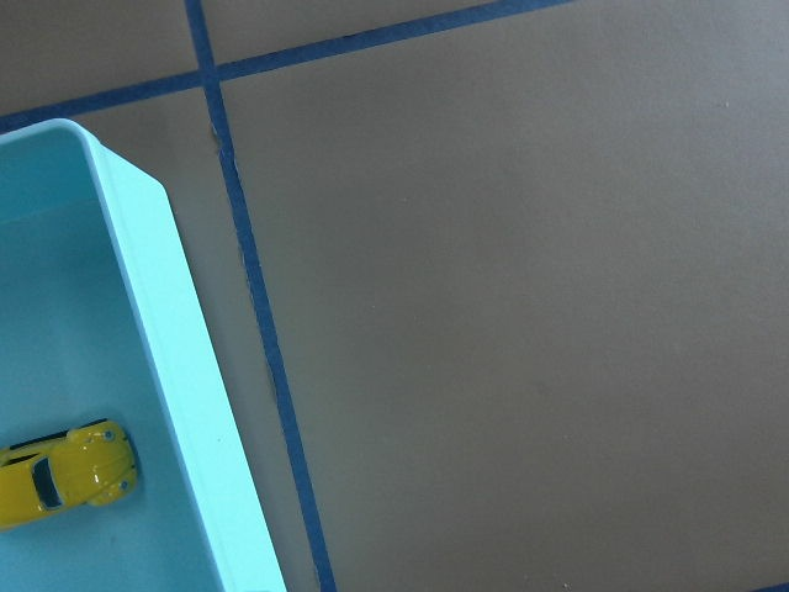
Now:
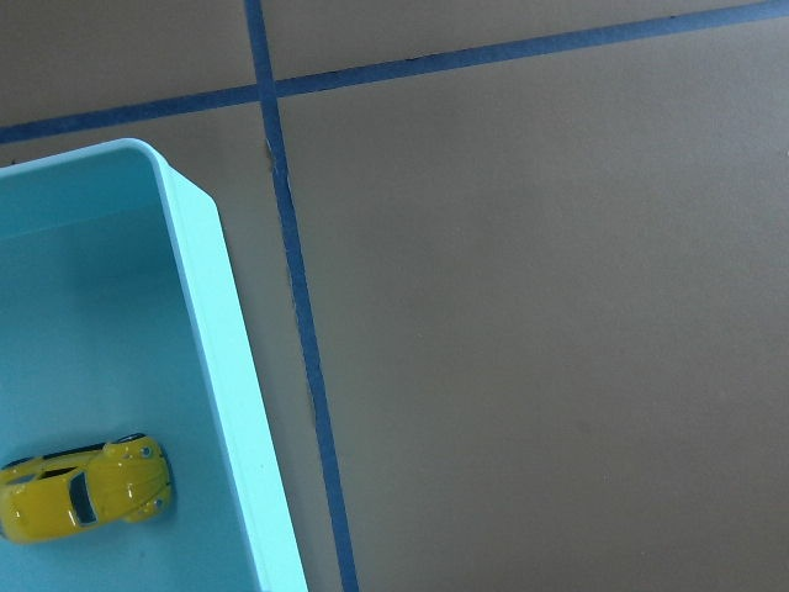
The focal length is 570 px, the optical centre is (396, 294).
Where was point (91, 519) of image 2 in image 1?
[57, 504]
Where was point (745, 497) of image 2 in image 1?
[707, 449]
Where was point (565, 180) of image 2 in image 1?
[507, 145]
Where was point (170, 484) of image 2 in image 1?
[136, 466]
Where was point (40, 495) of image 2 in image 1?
[3, 482]
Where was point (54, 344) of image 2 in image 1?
[16, 336]
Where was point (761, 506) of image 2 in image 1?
[724, 457]
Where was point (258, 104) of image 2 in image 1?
[201, 89]
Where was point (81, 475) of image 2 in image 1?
[44, 461]
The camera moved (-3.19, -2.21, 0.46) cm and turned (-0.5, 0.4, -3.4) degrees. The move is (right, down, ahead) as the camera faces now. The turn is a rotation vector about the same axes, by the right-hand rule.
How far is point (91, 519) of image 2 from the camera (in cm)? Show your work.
In image 1: (57, 504)
Lens distortion: small
With the camera's turn undone = (57, 504) rotated by (0.5, -0.4, 3.4) degrees = (41, 479)
Parallax in x = 41 - 91 = -50 px
Pixels from centre = 41 - 396 = -355 px
Depth = (focal length · move right - pixels from centre · move ahead) / parallax = (570 · (-3.19) - (-355) · 0.46) / (-50) = (-1818.3 - (-163.3)) / (-50) = -1655 / (-50) = 33.1 cm
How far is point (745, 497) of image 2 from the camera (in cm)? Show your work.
In image 1: (707, 449)
Lens distortion: small
With the camera's turn undone = (707, 449) rotated by (0.5, -0.4, 3.4) degrees = (692, 461)
Parallax in x = 692 - 745 = -53 px
Pixels from centre = 692 - 396 = 296 px
Depth = (focal length · move right - pixels from centre · move ahead) / parallax = (570 · (-3.19) - 296 · 0.46) / (-53) = (-1818.3 - 136.16) / (-53) = -1954.46 / (-53) = 36.9 cm
